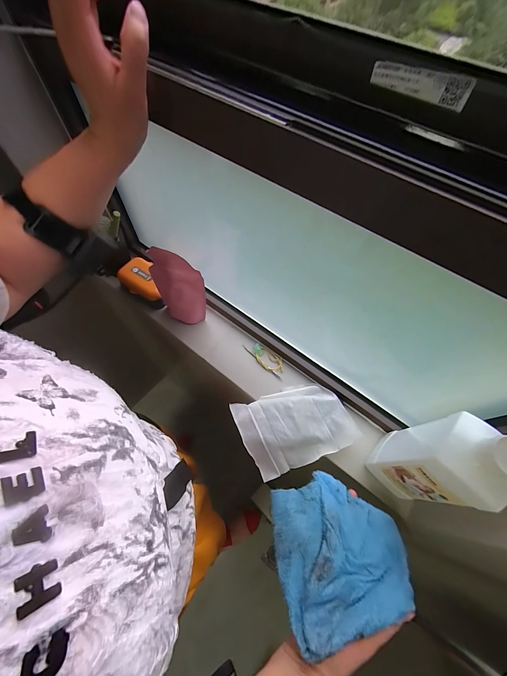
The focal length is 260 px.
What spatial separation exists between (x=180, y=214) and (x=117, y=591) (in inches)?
21.23

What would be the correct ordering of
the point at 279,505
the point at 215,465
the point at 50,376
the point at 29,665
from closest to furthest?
the point at 29,665
the point at 50,376
the point at 279,505
the point at 215,465

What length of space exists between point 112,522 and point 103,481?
2.8cm

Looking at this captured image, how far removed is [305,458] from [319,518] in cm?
12.0

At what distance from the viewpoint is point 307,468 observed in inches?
18.29

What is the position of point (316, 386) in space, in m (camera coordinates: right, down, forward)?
(0.123, 0.096, 0.511)

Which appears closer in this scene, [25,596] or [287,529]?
[25,596]

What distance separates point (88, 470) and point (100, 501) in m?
0.02

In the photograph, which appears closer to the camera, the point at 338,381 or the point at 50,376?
the point at 50,376

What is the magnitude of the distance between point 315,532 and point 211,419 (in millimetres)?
1114

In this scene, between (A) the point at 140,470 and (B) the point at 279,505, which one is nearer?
(A) the point at 140,470

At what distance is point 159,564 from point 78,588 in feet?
0.22

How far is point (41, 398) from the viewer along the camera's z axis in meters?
0.19

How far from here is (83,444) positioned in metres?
0.19

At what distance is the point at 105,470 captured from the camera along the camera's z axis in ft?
0.65

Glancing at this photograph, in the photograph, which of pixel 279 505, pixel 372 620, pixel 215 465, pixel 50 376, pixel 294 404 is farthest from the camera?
pixel 215 465

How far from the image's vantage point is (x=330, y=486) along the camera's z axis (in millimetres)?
397

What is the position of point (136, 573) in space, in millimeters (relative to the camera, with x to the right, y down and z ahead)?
(-81, 163, 181)

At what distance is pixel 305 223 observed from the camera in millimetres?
498

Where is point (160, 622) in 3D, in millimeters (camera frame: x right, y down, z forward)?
(-66, 202, 185)

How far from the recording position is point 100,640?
147 mm

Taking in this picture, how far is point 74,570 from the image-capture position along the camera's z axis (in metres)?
0.15

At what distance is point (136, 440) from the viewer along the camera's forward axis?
24.9 centimetres
